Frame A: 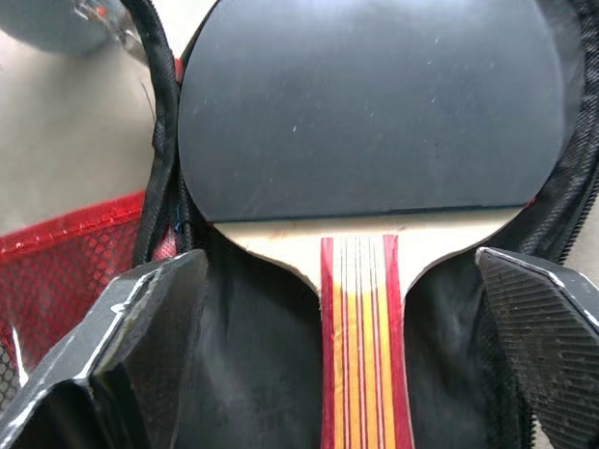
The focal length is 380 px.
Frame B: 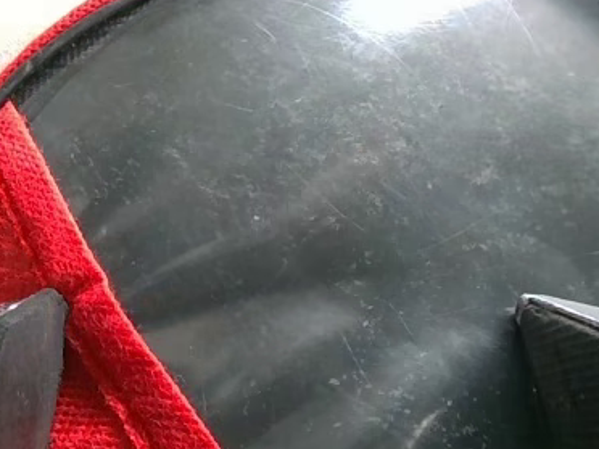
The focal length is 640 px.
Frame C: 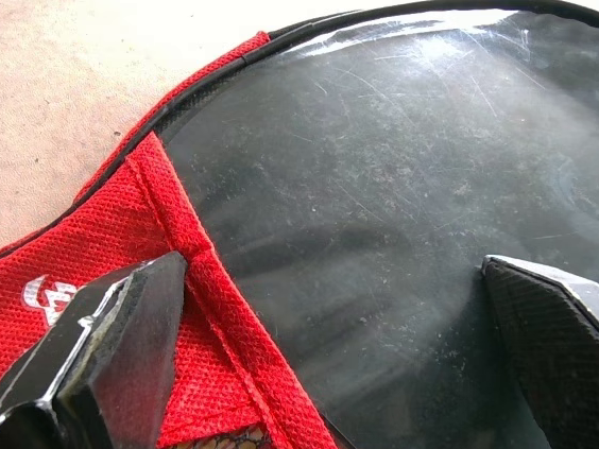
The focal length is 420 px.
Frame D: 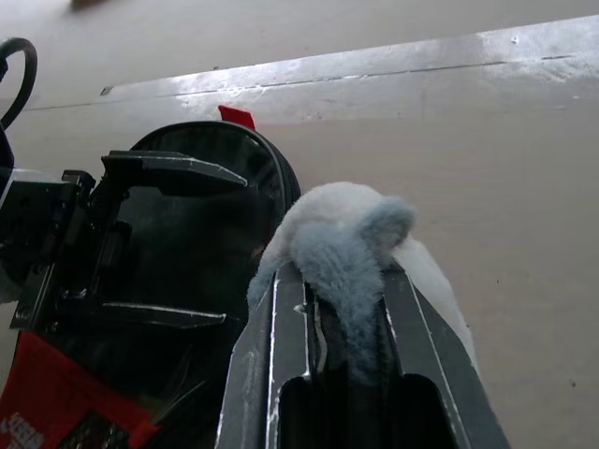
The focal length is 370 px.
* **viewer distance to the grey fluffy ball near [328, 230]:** 0.083 m
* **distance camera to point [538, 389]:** 0.118 m
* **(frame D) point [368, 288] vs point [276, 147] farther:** Point [276, 147]
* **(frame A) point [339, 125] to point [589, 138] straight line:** 0.088 m
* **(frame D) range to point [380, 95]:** 0.203 m
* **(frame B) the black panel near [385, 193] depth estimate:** 0.111 m
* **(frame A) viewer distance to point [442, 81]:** 0.145 m
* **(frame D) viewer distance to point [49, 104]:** 0.355 m
